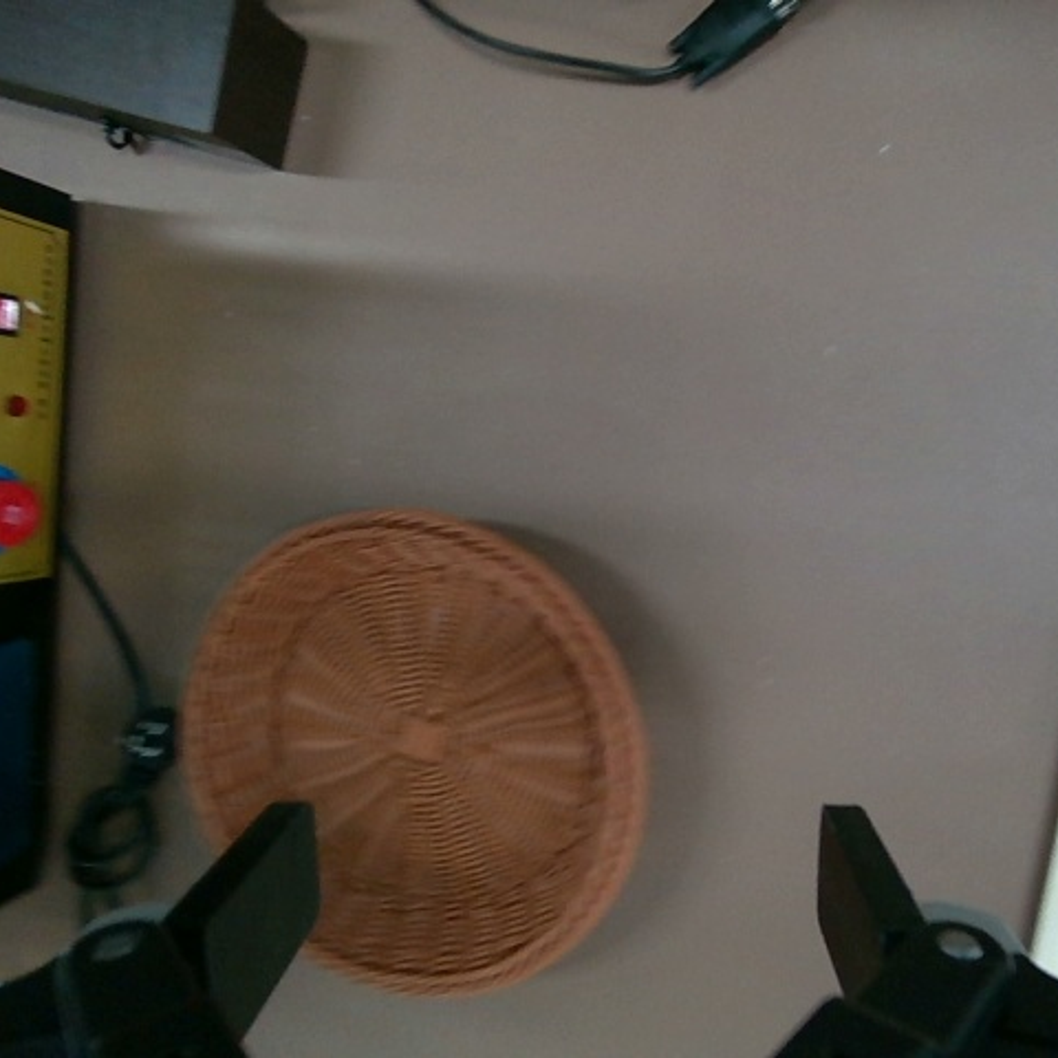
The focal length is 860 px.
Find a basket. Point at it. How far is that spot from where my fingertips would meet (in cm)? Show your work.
Where the fingertips would meet: pixel (575, 814), depth ≈ 16.3 cm
Basket: pixel (415, 748), depth ≈ 53.8 cm
Ahead = object depth − fingertip depth = 53.8 − 16.3 = 37.5 cm
Right of the fingertips ≈ -12.8 cm
Down from the fingertips ≈ 7.8 cm
Straight-line distance = √(ahead² + right² + down²) = √(37.5² + (-12.8)² + 7.8²) = 40.4 cm
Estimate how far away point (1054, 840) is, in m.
0.486
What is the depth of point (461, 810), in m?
0.537
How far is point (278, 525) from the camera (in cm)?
56.0
